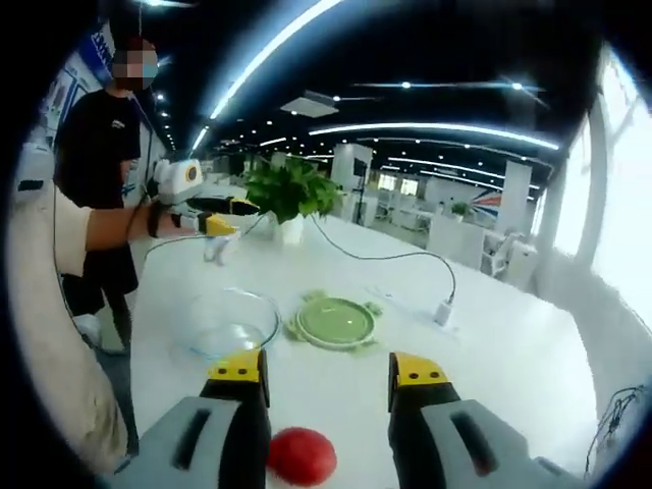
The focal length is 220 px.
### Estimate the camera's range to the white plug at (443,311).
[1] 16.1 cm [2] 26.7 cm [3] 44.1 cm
3

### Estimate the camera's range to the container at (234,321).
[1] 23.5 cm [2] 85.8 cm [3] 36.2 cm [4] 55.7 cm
3

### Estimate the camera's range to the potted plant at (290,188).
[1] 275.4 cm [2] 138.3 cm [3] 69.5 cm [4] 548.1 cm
3

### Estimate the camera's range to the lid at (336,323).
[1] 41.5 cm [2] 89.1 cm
1

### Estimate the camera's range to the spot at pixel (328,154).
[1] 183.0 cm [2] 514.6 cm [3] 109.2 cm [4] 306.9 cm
2

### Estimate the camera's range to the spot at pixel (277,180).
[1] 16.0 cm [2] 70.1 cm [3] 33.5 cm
2

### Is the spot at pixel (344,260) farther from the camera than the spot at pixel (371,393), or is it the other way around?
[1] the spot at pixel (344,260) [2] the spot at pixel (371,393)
1

